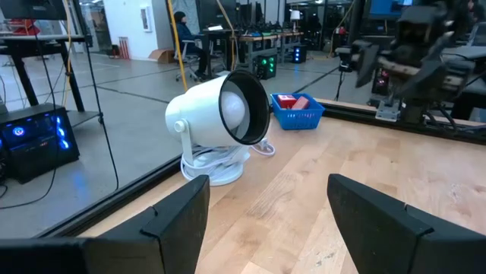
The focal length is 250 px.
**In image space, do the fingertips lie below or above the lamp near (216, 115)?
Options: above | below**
below

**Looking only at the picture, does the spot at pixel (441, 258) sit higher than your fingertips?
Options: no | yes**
no

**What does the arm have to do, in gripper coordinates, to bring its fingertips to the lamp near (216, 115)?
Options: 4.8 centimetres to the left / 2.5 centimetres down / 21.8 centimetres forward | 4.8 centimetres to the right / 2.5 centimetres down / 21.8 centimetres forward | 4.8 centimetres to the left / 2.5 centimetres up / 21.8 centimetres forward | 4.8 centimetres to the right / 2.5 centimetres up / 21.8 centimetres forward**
4.8 centimetres to the left / 2.5 centimetres down / 21.8 centimetres forward

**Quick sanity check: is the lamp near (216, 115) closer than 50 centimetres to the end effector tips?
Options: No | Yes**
Yes

